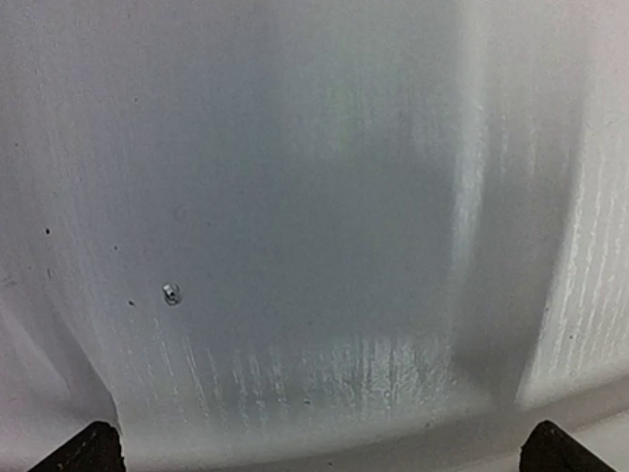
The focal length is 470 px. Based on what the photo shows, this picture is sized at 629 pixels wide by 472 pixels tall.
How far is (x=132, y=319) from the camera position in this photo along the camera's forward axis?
89 millimetres

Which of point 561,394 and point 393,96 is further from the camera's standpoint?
point 561,394

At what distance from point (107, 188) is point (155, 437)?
6.3 cm

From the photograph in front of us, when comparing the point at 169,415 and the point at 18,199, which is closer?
the point at 18,199

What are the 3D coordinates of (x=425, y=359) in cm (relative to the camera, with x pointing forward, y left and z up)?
(9.7, -2.3, -2.6)

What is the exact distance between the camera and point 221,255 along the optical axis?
8.4 centimetres

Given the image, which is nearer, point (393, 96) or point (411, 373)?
point (393, 96)

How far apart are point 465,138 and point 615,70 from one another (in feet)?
0.110

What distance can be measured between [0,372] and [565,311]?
13.3 centimetres

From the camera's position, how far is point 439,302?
90 millimetres

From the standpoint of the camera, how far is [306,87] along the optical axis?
7.2cm

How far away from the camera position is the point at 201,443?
10.5cm

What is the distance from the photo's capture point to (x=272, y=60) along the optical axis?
0.229 feet

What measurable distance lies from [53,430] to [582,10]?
0.493 feet

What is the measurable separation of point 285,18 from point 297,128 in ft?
0.058

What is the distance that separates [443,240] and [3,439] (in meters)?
0.127

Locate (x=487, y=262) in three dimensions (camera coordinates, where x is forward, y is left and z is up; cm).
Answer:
(8.7, -3.3, -0.5)

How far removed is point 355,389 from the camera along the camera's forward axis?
99 millimetres

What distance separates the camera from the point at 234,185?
0.078 m

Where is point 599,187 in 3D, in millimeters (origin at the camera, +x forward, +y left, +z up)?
(82, -56, 9)

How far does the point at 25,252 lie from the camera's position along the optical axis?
0.082 meters
